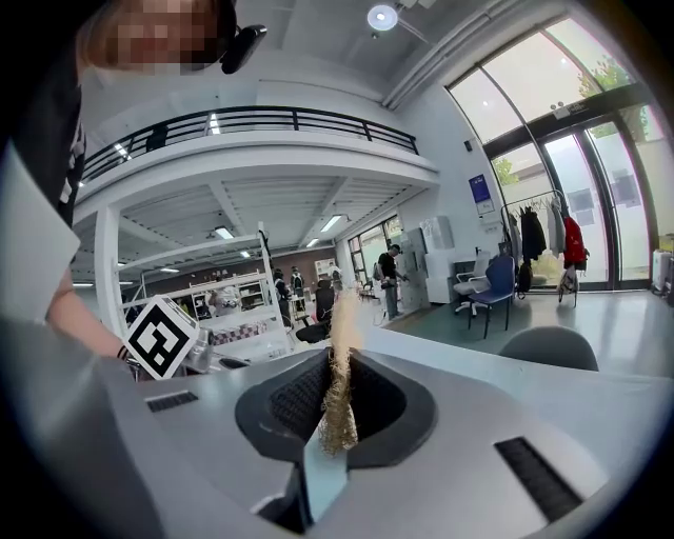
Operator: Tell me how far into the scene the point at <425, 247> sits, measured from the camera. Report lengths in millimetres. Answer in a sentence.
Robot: The z-distance from the camera to the point at <425, 247> is 2976 millimetres.
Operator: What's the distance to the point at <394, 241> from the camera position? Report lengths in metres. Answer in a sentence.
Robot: The point at <394, 241> is at a depth of 3.632 metres.
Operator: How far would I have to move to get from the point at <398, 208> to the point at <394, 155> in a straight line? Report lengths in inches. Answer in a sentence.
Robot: The straight-line distance between the point at <398, 208> and the point at <394, 155> is 71.8 inches.
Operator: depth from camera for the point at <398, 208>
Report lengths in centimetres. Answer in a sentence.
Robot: The point at <398, 208> is at a depth of 384.8 centimetres.
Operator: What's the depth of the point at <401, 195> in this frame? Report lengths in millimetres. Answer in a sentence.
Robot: The range from the camera to the point at <401, 195> is 3534 millimetres.
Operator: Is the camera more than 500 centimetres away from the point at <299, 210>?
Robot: No
